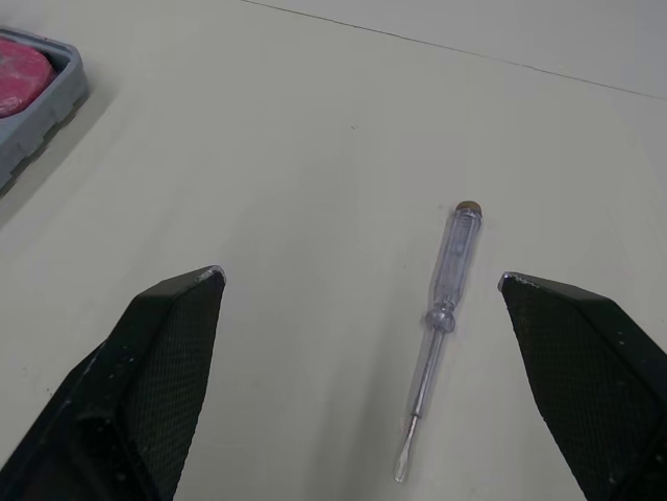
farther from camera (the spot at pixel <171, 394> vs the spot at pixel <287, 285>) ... The spot at pixel <287, 285>.
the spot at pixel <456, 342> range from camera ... 18 centimetres.
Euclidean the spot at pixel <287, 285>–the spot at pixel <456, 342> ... 8 centimetres.
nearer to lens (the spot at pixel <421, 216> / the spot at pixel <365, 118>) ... The spot at pixel <421, 216>.
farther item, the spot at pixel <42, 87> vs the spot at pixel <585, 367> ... The spot at pixel <42, 87>.
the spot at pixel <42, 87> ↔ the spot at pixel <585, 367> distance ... 27 centimetres.
